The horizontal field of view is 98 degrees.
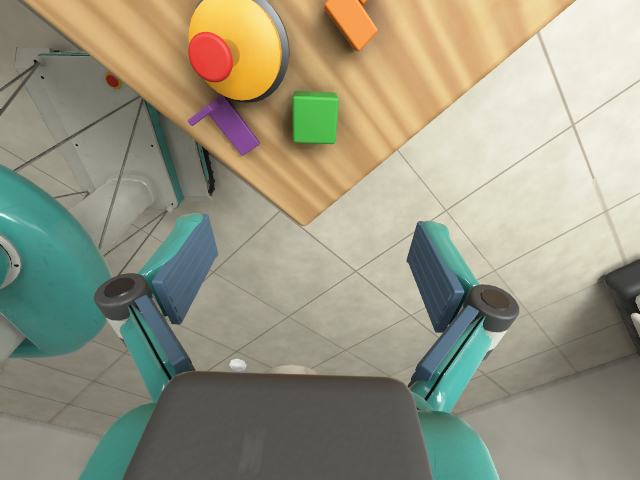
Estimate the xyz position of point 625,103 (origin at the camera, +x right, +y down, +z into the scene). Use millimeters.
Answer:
(1250, -558, 1135)

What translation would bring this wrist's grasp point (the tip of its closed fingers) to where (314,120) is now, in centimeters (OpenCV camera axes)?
(-0.4, -15.7, 23.1)

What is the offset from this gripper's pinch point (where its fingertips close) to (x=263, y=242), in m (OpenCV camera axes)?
(-0.306, 0.015, 1.381)

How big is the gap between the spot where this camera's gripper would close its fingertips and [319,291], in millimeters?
1661

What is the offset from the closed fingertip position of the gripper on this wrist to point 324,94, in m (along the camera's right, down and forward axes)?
(0.009, -0.190, 0.229)

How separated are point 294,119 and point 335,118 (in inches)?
2.14

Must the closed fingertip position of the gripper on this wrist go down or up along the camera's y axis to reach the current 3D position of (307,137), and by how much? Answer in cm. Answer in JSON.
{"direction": "up", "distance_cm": 13.9}

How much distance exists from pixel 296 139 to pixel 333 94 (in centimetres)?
7.6

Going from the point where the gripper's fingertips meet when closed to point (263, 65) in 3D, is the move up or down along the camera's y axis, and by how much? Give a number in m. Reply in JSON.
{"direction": "up", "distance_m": 0.196}

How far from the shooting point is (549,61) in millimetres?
1039

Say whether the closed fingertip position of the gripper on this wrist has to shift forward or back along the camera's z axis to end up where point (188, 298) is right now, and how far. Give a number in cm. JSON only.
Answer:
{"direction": "back", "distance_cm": 2.4}

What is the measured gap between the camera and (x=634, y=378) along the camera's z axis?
224.4 centimetres

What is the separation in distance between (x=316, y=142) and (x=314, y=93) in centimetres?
6.1

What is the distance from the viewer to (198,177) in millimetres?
1116

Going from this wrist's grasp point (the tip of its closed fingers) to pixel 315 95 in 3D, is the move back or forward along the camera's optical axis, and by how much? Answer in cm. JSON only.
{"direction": "forward", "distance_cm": 22.1}

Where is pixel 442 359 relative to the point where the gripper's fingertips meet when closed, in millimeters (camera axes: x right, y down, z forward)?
(36, 33, -62)

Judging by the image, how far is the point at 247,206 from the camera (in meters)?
1.379

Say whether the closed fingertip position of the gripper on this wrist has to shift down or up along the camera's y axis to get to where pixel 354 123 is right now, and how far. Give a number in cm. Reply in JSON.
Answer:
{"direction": "up", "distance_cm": 17.1}

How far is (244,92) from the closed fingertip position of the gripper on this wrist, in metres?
0.277

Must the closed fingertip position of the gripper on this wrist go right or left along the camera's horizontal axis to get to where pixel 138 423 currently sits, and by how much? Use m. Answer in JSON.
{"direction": "left", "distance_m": 0.028}
